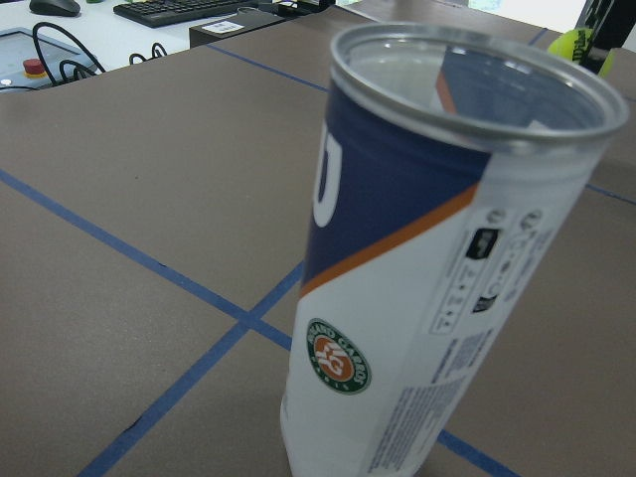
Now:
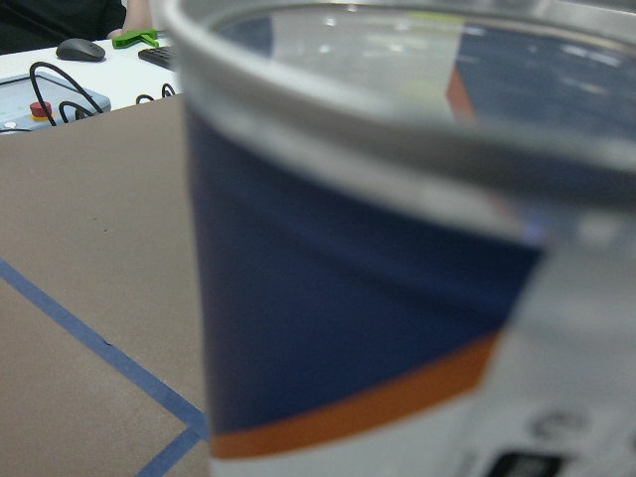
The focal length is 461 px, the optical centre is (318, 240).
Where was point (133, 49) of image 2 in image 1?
[107, 4]
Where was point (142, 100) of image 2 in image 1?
[135, 59]
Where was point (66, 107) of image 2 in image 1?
[65, 66]
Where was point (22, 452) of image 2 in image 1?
[116, 340]
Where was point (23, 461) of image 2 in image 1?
[118, 346]
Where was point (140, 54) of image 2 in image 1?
[116, 9]
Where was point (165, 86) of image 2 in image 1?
[155, 46]
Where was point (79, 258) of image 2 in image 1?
[121, 200]
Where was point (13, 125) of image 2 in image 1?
[8, 82]
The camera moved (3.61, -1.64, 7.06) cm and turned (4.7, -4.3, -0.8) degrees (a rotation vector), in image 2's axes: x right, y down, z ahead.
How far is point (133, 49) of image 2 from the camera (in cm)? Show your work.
Same point in image 1: (107, 4)
Lens distortion: small
With the camera's turn undone = (107, 4) rotated by (-4.7, 4.3, 0.8) degrees = (157, 54)
Disparity in x = 157 − 133 = 24 px
Pixels from centre = 157 − 318 = -161 px
Depth = (focal length × move right − pixels from centre × move ahead) / disparity = (461 × 3.61 − (-161) × 7.06) / 24 = (1664.21 − (-1136.66)) / 24 = 2800.87 / 24 = 116.7 cm
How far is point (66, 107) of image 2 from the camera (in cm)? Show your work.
Same point in image 1: (65, 66)
Lens distortion: small
With the camera's turn undone = (65, 66) rotated by (-4.7, 4.3, 0.8) degrees = (116, 110)
Disparity in x = 116 − 66 = 50 px
Pixels from centre = 116 − 318 = -202 px
Depth = (focal length × move right − pixels from centre × move ahead) / disparity = (461 × 3.61 − (-202) × 7.06) / 50 = (1664.21 − (-1426.12)) / 50 = 3090.33 / 50 = 61.8 cm
